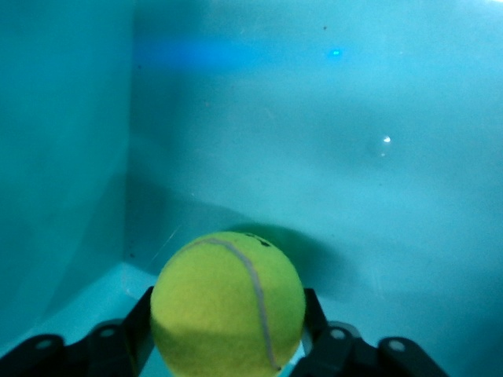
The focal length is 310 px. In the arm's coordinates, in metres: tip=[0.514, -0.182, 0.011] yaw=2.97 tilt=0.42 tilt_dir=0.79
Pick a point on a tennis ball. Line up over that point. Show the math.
Tennis ball: at (227, 302)
Going straight down, the gripper lands at: (238, 287)
Offset right in the picture ≈ 0.011 m, after correcting for the viewing angle (in raw pixels, the point is left of the landing spot)
Offset up in the picture ≈ 0.041 m, after correcting for the viewing angle (in raw pixels, the point is below the landing spot)
Picture right, in the arm's axes = (cos(yaw), sin(yaw)) = (cos(2.97), sin(2.97)) = (-0.985, 0.171)
Picture up, in the arm's axes = (-sin(yaw), cos(yaw)) = (-0.171, -0.985)
Move = offset right × picture right + offset up × picture up = 0.011 × (-0.985, 0.171) + 0.041 × (-0.171, -0.985) = (-0.018, -0.039) m
Target = tip + move = (0.514, -0.182) + (-0.018, -0.039) = (0.496, -0.221) m
Length of the move = √((-0.018)² + (-0.039)²) = 0.043 m
Lined up before the move (within 0.02 m)? 0.043 ≥ 0.02, so no
